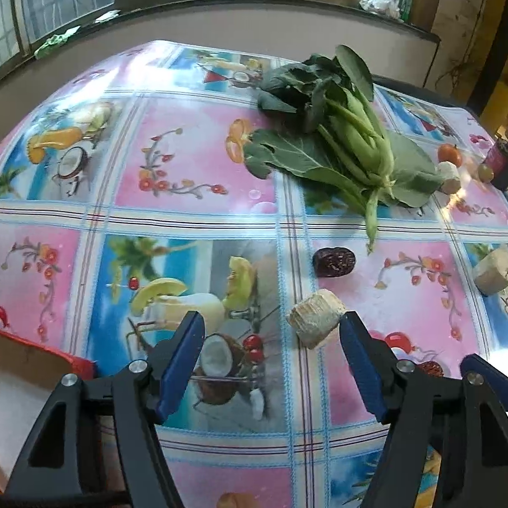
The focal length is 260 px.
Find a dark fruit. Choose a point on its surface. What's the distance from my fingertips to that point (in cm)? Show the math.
Where the fingertips would meet: pixel (271, 315), depth ≈ 13.1 cm
Dark fruit: pixel (338, 260), depth ≈ 14.6 cm
Ahead = object depth − fingertip depth = 14.6 − 13.1 = 1.5 cm
Right of the fingertips ≈ 3.9 cm
Down from the fingertips ≈ -2.7 cm
Distance = √(ahead² + right² + down²) = √(1.5² + 3.9² + (-2.7)²) = 5.0 cm
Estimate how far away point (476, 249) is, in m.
0.178
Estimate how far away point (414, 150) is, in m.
0.239
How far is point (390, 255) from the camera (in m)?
0.167
